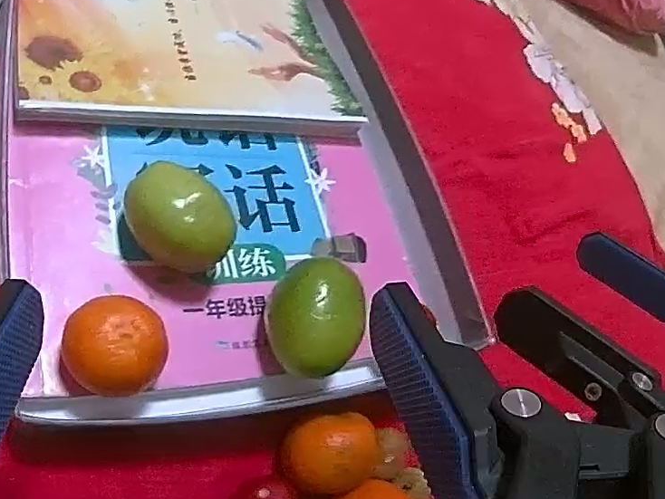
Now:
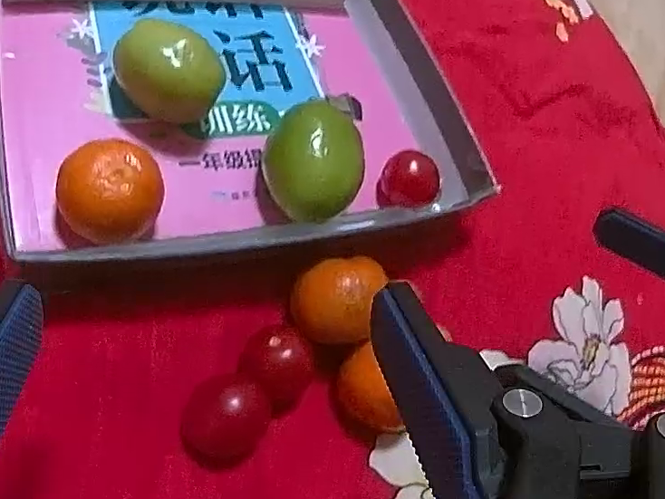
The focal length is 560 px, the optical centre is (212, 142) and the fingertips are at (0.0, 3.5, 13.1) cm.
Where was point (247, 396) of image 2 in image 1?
out of view
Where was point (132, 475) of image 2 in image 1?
out of view
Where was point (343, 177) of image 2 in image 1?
[343, 341]
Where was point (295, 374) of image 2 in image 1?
out of view
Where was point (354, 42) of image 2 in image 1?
[365, 174]
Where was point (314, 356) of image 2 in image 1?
out of view
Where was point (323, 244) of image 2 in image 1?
[317, 405]
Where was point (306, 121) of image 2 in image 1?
[312, 282]
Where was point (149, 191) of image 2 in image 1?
[154, 355]
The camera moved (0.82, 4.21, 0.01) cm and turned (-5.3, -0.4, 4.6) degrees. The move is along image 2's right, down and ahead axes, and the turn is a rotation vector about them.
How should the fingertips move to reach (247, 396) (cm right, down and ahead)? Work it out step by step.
Match in image 1: out of view, so can't triangulate
Estimated depth ≈ 18.2 cm
Right of the camera ≈ 1.2 cm
Down from the camera ≈ 8.9 cm
From the fingertips = (right, down, depth) - fingertips = (1.2, 8.9, 18.2) - (0.0, 3.5, 13.1) = (1.2, 5.4, 5.1) cm
Would the fingertips close on that exact spot? no
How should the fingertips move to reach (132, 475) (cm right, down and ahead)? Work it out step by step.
Match in image 1: out of view, so can't triangulate
Estimated depth ≈ 16.8 cm
Right of the camera ≈ -2.7 cm
Down from the camera ≈ 11.5 cm
From the fingertips = (right, down, depth) - fingertips = (-2.7, 11.5, 16.8) - (0.0, 3.5, 13.1) = (-2.7, 8.0, 3.7) cm
Would the fingertips close on that exact spot? no
